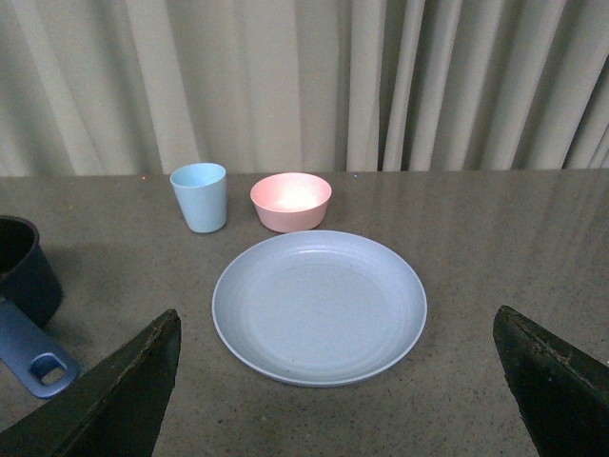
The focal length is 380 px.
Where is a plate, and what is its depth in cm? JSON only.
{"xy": [318, 308], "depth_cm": 41.6}
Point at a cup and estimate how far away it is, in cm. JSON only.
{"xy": [207, 202], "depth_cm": 51.9}
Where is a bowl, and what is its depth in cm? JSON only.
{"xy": [290, 200], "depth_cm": 60.8}
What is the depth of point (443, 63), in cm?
59.3
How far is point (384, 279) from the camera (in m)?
0.443
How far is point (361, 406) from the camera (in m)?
0.327
